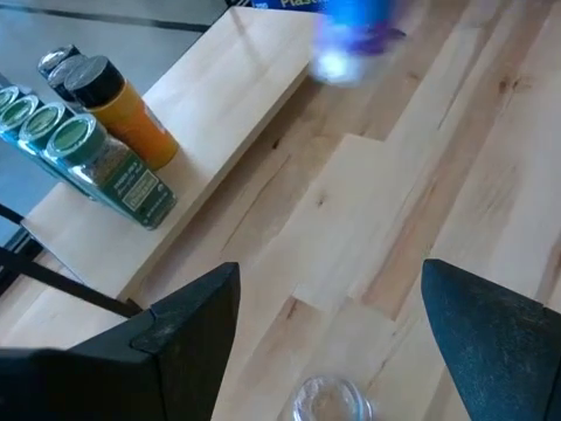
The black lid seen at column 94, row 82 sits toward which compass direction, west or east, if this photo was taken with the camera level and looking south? East.
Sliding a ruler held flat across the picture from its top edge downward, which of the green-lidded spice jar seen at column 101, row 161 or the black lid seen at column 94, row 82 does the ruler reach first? The black lid.
